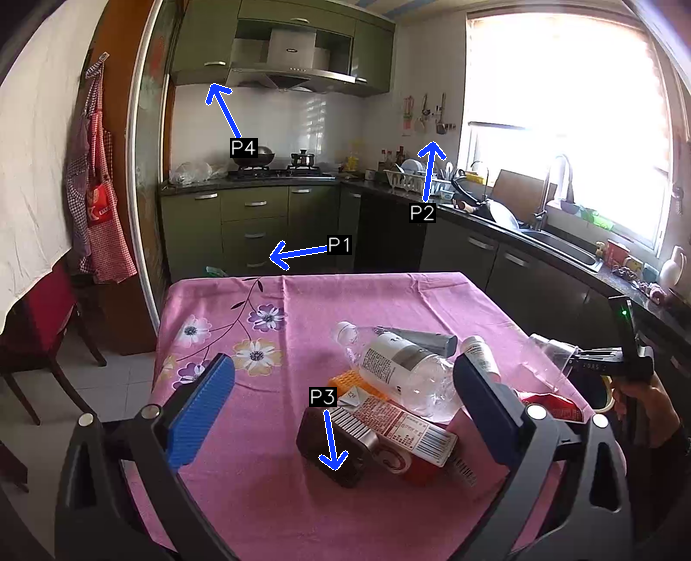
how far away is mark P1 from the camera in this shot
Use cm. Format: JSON {"value_cm": 186.2}
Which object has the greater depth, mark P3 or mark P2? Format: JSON {"value": "mark P2"}
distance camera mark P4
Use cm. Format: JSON {"value_cm": 149.2}
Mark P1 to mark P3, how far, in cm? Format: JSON {"value_cm": 177.9}
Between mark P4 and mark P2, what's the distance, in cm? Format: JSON {"value_cm": 179.2}
